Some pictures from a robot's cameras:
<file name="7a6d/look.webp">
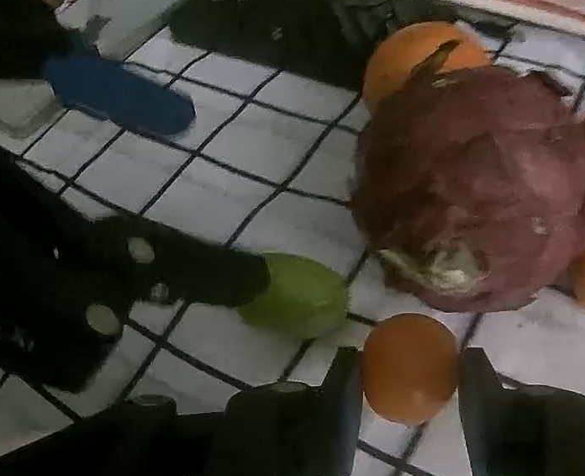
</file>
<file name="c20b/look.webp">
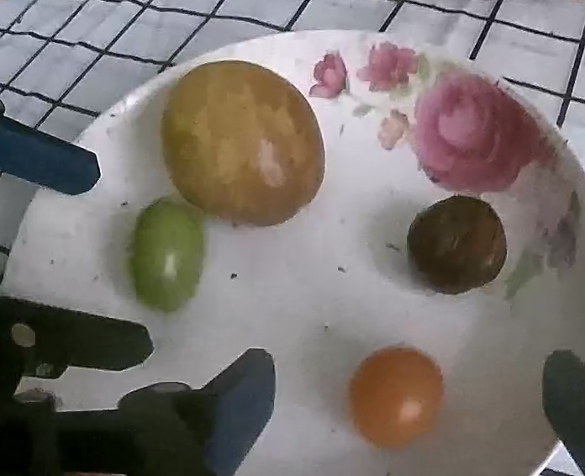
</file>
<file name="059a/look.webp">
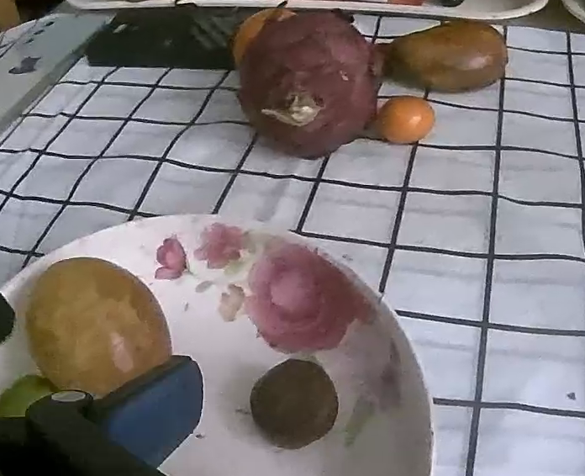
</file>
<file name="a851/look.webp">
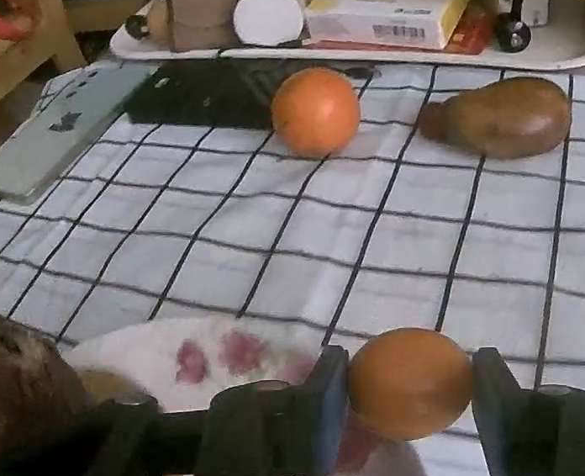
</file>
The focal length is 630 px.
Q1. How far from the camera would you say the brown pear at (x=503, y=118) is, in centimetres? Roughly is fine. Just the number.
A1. 32

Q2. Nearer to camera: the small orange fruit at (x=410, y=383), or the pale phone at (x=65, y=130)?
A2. small orange fruit

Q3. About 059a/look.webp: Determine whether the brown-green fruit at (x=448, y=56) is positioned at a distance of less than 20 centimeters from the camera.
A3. No

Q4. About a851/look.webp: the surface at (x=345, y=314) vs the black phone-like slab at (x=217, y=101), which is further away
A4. black phone-like slab at (x=217, y=101)

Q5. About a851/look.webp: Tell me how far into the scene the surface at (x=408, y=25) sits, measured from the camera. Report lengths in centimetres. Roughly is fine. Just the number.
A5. 43

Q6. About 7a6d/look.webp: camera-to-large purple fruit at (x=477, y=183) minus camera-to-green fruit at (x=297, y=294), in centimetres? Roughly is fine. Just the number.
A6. -4

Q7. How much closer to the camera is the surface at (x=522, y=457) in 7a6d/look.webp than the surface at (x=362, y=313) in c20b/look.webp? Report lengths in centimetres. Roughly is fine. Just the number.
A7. 12

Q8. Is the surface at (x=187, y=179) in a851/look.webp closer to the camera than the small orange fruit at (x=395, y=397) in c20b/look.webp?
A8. No

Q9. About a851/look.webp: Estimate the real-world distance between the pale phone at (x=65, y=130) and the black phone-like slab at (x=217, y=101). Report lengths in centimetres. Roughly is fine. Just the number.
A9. 12

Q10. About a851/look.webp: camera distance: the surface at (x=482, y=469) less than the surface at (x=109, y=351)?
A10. Yes

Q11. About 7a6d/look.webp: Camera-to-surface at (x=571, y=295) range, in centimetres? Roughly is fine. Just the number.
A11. 20

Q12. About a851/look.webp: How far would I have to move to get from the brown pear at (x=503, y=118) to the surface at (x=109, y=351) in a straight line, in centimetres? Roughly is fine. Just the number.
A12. 23

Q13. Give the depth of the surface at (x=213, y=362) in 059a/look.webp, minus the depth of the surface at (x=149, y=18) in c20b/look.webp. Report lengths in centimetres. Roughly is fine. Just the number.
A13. -7

